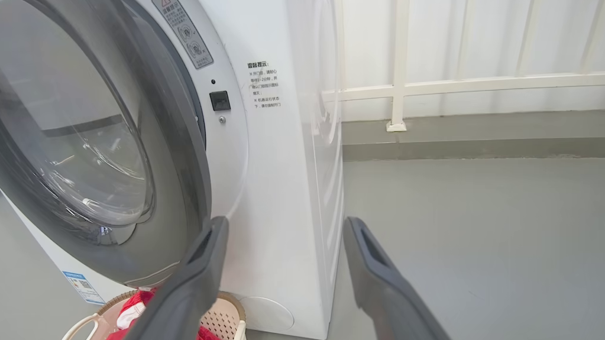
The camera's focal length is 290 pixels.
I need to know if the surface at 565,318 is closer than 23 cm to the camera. no
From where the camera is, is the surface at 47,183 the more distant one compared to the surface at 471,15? no
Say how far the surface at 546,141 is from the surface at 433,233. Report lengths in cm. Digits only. 52.7
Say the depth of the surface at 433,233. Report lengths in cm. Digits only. 72.1
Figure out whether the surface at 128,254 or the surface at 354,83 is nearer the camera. surface at 128,254
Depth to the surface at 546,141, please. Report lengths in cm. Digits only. 92.1
